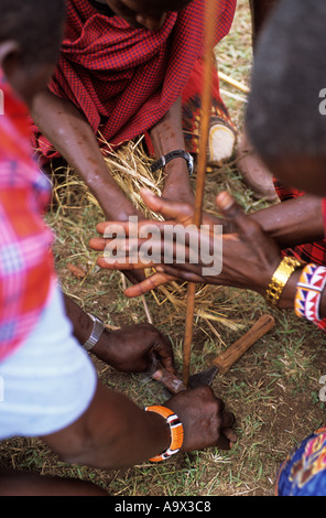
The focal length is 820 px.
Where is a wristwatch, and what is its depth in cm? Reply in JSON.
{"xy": [173, 157], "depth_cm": 130.5}
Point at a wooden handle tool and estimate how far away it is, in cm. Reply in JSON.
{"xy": [243, 344], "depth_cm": 127.7}
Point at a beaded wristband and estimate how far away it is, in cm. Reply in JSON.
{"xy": [173, 431], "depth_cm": 109.8}
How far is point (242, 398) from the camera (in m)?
1.24
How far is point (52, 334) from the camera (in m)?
0.84
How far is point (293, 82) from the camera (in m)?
0.82
